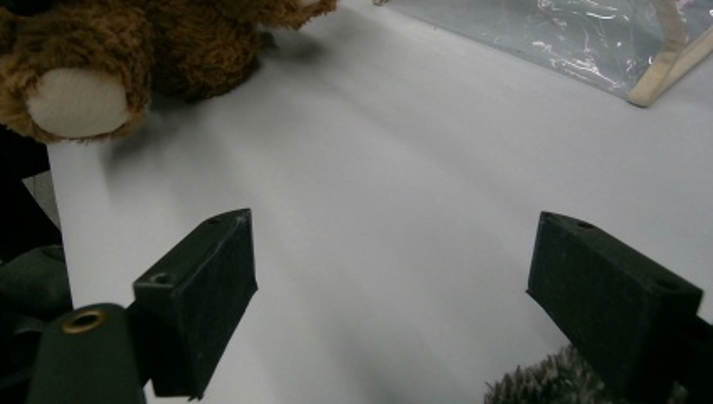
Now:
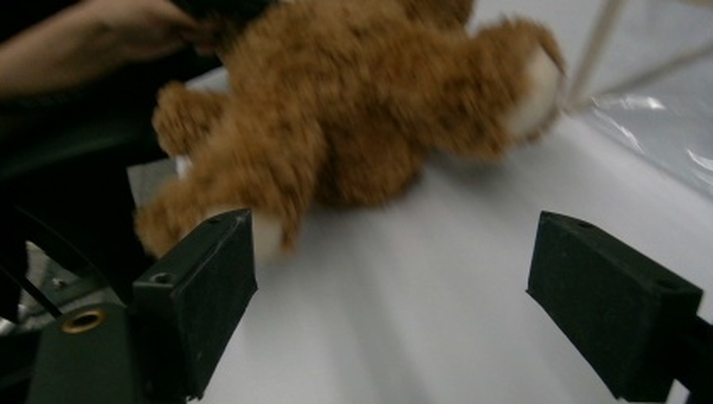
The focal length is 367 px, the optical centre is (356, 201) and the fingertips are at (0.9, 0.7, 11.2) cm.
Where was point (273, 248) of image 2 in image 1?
[111, 127]
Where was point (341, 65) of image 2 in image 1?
out of view
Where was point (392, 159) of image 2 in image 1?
[222, 41]
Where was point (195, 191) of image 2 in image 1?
[26, 51]
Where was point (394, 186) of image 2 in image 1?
[234, 69]
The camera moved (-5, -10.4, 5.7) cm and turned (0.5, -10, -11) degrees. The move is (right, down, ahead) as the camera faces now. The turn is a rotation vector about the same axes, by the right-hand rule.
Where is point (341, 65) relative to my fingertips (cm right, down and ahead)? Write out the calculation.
Match in image 1: out of view, so can't triangulate
Depth ~ 20.8 cm
Right of the camera = (x - centre x) * depth / focal length = (341 - 356) * 20.8 / 367 = -0.9 cm
Down from the camera = (y - centre y) * depth / focal length = (65 - 201) * 20.8 / 367 = -7.7 cm
Offset = (right, down, depth) - fingertips = (-0.9, -7.7, 20.8) - (0.9, 0.7, 11.2) = (-1.8, -8.4, 9.6) cm
Between the fingers? no
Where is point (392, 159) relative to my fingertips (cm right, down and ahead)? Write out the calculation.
Match in image 1: (222, 41)
Lens distortion: small
Without the rotation = (222, 41) rotated by (-0.5, 10, 11) degrees = (322, 35)
Shift in y = 35 - 159 = -124 px
Pixels from centre = 35 - 201 = -166 px
Depth = (focal length * move down - pixels from centre * move ahead) / shift = (367 * (-10.4) - (-166) * 5.7) / (-124) = (-3816.8 - (-946.2)) / (-124) = -2870.6 / (-124) = 23.1 cm
Right of the camera = (x - centre x) * depth / focal length = (392 - 356) * 23.1 / 367 = 2.3 cm
Down from the camera = (y - centre y) * depth / focal length = (159 - 201) * 23.1 / 367 = -2.6 cm
Offset = (right, down, depth) - fingertips = (2.3, -2.6, 23.1) - (0.9, 0.7, 11.2) = (1.4, -3.3, 11.9) cm
Between the fingers? no
